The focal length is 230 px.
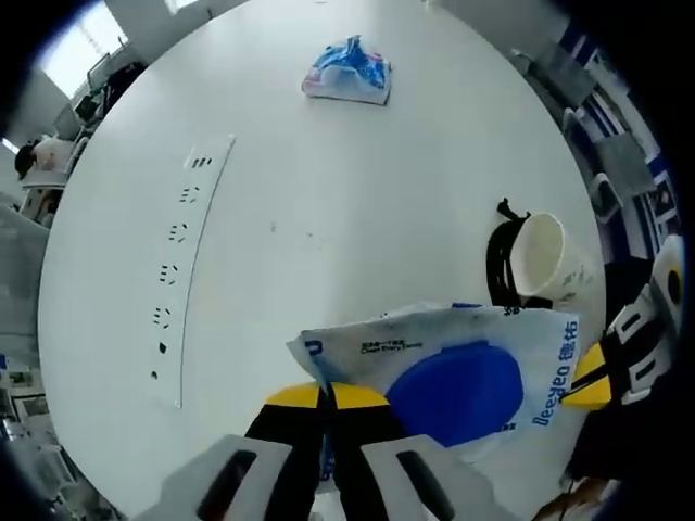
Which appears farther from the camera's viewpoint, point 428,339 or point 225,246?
point 225,246

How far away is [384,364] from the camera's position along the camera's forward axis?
113 mm

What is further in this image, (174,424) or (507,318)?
(174,424)

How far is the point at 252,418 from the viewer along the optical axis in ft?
0.557

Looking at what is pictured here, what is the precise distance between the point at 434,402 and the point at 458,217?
16.0cm

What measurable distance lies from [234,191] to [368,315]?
6.88 inches

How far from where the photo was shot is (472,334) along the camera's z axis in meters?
0.114

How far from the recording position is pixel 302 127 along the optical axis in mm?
216

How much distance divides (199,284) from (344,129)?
217mm

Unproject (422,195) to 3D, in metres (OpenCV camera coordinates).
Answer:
(0.080, -0.073, 0.195)

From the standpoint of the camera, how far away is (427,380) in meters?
0.115

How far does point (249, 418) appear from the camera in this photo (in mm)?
170

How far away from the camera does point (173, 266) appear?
19.7 cm

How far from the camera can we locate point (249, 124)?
22.3 centimetres

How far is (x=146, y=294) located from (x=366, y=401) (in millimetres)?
253

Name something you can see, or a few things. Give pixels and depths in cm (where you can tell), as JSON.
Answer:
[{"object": "wipes pack", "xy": [456, 369], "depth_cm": 11.4}, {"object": "socket strip", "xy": [180, 261], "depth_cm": 19.7}, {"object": "table", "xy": [327, 206], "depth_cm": 19.7}, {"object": "paper cup", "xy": [540, 258]}, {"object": "blue packet", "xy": [348, 71]}, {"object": "black coil", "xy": [496, 261], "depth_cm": 17.2}]

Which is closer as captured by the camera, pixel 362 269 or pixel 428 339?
pixel 428 339

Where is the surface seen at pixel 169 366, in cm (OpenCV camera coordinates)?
(-17.2, 9.4, 18.0)
